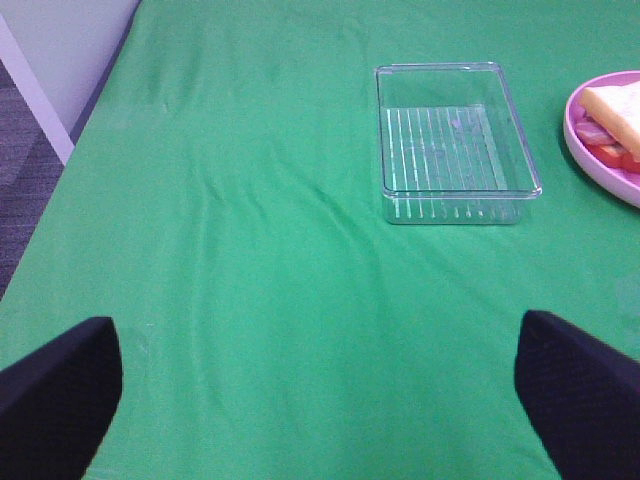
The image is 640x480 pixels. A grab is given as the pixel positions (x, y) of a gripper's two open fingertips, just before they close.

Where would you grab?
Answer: [[480, 135], [531, 134]]

